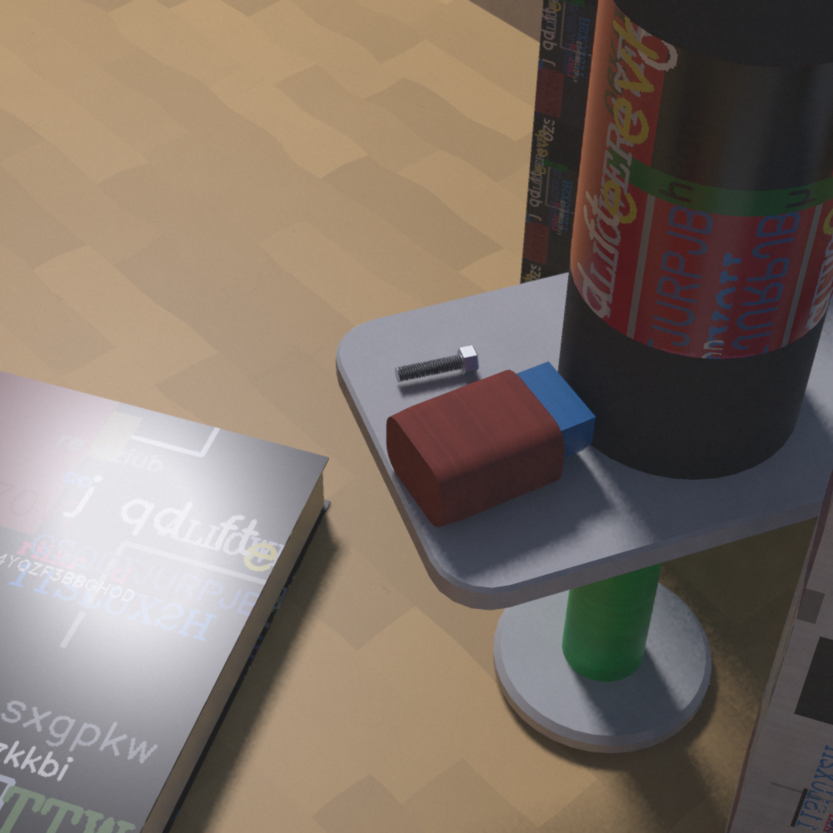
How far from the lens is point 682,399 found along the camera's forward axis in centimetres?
36.0

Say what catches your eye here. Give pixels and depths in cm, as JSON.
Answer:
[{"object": "bolt", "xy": [441, 366], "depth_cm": 39.7}]

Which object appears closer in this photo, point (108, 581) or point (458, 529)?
point (458, 529)

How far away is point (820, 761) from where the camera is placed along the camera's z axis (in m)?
0.376

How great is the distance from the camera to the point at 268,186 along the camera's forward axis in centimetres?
64.2

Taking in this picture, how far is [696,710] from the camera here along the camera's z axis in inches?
18.56

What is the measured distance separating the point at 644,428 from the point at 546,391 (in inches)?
0.95

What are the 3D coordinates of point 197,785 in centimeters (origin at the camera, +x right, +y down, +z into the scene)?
(-6.2, 10.4, 45.6)

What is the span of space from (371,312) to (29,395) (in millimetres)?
131

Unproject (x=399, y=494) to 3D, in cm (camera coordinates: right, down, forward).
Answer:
(-0.4, 1.8, 37.5)

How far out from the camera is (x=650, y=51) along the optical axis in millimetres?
304

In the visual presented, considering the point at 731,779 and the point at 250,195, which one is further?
the point at 250,195

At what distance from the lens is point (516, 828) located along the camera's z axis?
0.448m

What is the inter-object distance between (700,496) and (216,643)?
0.158 metres

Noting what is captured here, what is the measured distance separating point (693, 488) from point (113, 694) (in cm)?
17.7

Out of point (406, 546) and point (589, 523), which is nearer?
point (589, 523)

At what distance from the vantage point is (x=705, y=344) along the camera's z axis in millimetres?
347

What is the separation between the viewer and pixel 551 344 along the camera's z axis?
1.344 feet
